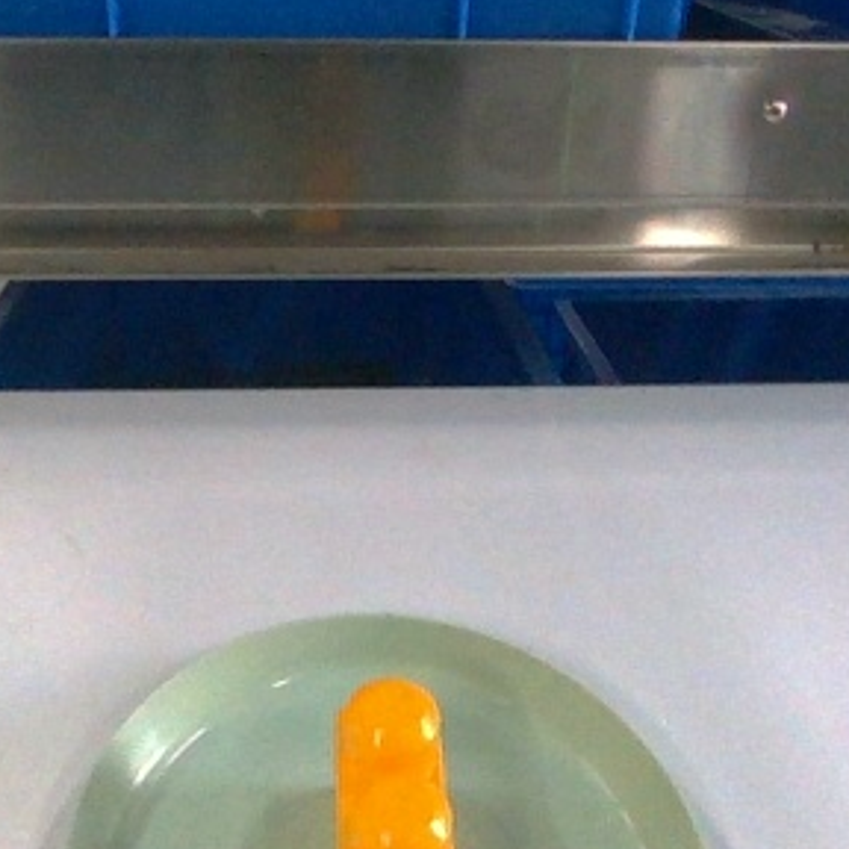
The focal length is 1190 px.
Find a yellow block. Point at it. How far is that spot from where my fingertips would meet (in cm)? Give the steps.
Where the fingertips would meet: at (421, 587), depth ~ 10.0 cm
Yellow block: at (399, 838), depth ~ 29.9 cm
Ahead = object depth - fingertip depth = 29.9 - 10.0 = 19.9 cm
Right of the fingertips ~ 1.2 cm
Down from the fingertips ~ 11.0 cm
Distance = sqrt(ahead**2 + right**2 + down**2) = sqrt(19.9**2 + 1.2**2 + 11.0**2) = 22.8 cm
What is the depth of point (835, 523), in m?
0.494
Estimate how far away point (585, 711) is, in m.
0.381
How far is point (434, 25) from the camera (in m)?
0.459
